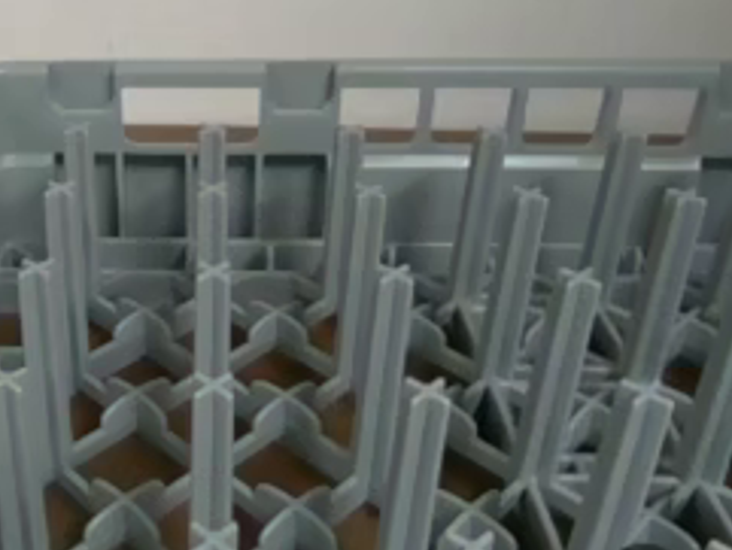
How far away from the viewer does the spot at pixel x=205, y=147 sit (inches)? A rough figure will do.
roughly 17 in

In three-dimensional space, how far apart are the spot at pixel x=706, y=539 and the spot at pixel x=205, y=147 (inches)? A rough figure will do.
roughly 9 in

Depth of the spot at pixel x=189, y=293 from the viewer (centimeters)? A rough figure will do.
roughly 42 cm

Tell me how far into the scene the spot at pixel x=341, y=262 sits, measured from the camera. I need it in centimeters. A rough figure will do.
roughly 42 cm

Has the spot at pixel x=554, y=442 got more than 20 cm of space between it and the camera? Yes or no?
yes

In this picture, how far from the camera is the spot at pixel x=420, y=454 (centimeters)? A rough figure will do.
roughly 27 cm

